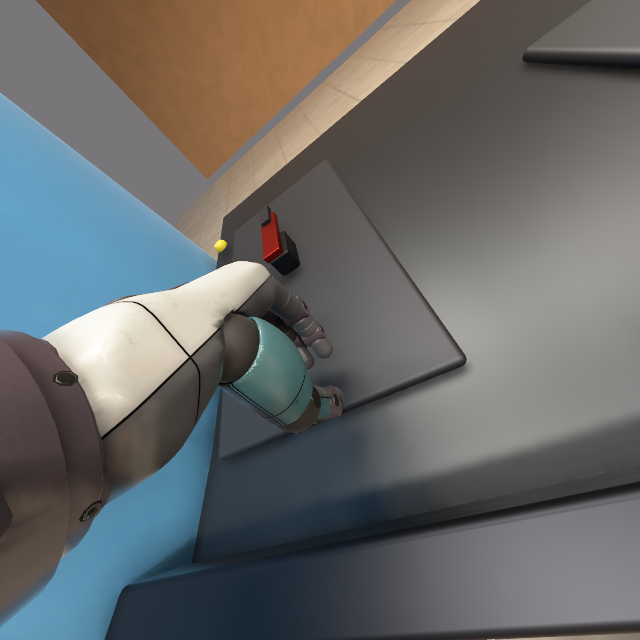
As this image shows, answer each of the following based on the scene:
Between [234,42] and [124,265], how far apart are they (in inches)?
287.28

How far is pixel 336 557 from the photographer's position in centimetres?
13.8

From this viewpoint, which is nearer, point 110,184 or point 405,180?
point 405,180

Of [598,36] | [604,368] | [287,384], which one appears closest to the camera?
[287,384]

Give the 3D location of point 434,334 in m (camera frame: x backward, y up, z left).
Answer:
(-0.223, -0.014, -0.113)

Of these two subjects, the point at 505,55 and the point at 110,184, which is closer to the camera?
the point at 505,55

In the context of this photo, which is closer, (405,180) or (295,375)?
(295,375)

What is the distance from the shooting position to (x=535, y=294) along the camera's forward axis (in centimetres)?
20.8

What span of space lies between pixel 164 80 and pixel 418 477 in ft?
25.858

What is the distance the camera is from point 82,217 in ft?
1.103

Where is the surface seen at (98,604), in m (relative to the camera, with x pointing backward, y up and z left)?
(-0.196, -0.246, 0.192)

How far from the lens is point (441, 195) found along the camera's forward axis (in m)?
0.325

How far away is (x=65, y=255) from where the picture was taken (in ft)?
0.924

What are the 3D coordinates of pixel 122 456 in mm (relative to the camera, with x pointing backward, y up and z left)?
(-56, -34, 49)

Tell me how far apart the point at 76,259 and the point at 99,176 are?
335mm

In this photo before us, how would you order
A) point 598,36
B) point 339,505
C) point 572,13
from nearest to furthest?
point 339,505, point 598,36, point 572,13

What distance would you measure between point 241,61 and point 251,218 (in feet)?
22.924

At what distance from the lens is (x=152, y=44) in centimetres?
451.3

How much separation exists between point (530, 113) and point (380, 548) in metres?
0.518

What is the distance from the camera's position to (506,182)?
28.0 centimetres

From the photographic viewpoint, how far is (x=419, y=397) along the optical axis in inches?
8.60

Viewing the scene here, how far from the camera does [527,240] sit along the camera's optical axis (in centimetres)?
23.4

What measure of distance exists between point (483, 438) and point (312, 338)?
0.531 ft
